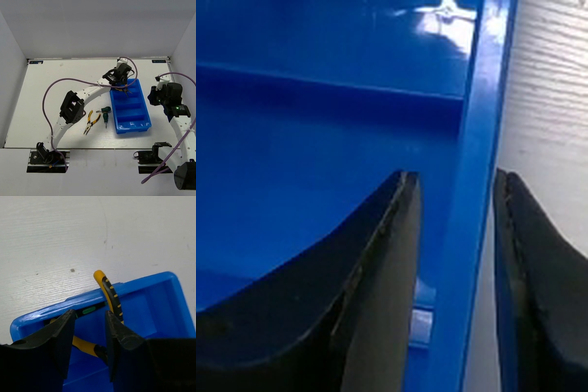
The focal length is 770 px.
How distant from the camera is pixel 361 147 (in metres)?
0.319

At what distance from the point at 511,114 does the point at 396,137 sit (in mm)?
48

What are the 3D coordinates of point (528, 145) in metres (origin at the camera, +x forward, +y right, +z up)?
(0.310, 0.056, 0.021)

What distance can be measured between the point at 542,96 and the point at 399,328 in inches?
8.27

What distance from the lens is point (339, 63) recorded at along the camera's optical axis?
0.321m

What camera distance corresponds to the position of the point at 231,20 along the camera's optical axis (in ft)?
1.077

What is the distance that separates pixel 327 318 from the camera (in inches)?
3.23

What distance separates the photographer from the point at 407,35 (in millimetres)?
315

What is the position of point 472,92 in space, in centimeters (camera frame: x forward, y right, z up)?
(23.1, 2.5, 3.2)

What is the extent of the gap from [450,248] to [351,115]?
10.6 cm

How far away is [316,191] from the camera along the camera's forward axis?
0.323 metres

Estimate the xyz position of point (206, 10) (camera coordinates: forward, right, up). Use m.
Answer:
(0.330, -0.078, 0.079)

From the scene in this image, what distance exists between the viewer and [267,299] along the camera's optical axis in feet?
0.291

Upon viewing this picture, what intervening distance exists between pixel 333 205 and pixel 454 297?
3.98 inches

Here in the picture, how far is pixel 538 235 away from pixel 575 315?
1.12 inches

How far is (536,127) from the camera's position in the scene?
12.17 inches

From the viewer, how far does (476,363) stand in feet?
1.033
